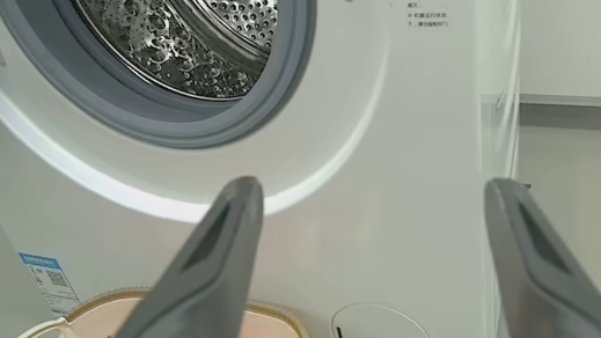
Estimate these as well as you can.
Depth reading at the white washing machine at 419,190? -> The distance from the camera to the white washing machine at 419,190 is 48.2 cm.
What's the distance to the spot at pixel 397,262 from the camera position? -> The spot at pixel 397,262 has a depth from the camera of 53.5 cm.
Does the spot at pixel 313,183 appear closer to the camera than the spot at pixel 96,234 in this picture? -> Yes
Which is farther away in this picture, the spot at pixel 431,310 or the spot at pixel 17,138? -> Of the pair the spot at pixel 431,310 and the spot at pixel 17,138, the one farther out is the spot at pixel 17,138.
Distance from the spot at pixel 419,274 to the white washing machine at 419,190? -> A straight line from the white washing machine at 419,190 to the spot at pixel 419,274 would be 9.8 cm long.
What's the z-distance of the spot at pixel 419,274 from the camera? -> From the lens, the spot at pixel 419,274 is about 53.4 cm away.
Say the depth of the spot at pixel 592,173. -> The depth of the spot at pixel 592,173 is 95.6 cm.
